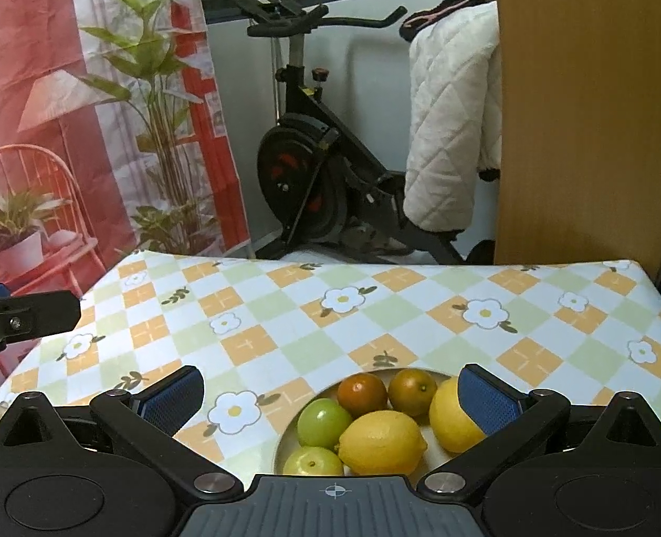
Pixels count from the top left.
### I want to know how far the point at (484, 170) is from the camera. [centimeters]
It's about 79.3 centimeters away.

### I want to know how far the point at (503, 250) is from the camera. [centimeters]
It's about 66.3 centimeters away.

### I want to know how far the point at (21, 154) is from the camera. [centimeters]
It's about 71.6 centimeters away.

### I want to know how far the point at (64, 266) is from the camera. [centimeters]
It's about 89.1 centimeters away.

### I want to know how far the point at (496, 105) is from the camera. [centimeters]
It's about 69.3 centimeters away.

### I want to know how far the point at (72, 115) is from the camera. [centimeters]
It's about 78.7 centimeters away.

